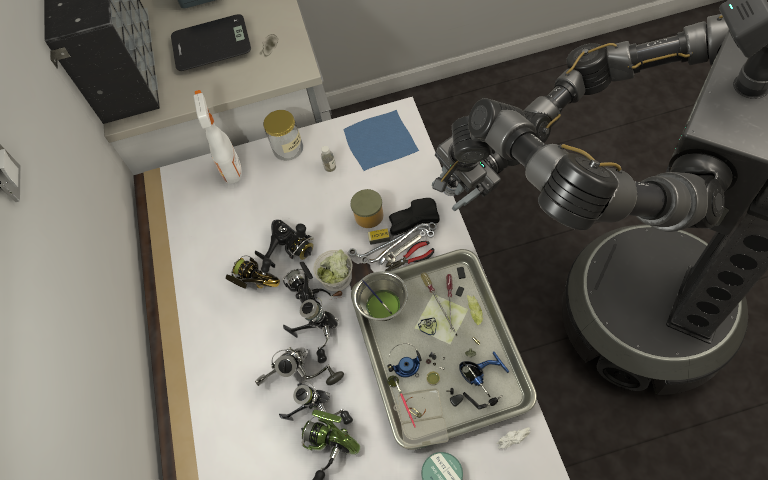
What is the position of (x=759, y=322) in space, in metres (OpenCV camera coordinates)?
(1.290, 0.283, 2.270)

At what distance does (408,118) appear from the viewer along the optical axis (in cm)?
190.7

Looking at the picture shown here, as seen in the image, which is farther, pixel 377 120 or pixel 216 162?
pixel 377 120

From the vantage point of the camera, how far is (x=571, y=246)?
2.489 m

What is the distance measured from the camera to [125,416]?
1.394 meters

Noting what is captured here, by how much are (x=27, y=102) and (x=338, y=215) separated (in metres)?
0.764

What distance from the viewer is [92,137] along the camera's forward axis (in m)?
1.697

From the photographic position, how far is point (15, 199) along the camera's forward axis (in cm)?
117.5

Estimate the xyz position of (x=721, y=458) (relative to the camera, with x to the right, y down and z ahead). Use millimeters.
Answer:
(1054, 682, 2063)

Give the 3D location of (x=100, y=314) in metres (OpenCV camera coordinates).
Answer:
(-0.609, 0.160, 1.419)

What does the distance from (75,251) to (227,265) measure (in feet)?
1.351

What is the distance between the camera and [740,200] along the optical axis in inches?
53.79

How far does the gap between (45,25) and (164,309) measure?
29.09 inches

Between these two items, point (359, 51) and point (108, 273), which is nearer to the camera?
point (108, 273)

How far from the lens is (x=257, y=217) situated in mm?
1784

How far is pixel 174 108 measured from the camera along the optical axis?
5.945 ft

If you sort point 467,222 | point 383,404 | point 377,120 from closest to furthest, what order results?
point 383,404, point 377,120, point 467,222

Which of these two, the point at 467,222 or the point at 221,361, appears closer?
the point at 221,361

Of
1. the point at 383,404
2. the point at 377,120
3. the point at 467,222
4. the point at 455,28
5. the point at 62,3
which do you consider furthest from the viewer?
the point at 455,28

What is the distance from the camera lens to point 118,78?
169.6cm

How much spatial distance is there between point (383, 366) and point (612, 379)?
1.017m

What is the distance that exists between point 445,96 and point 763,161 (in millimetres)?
1795

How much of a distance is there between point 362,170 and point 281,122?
0.255 meters
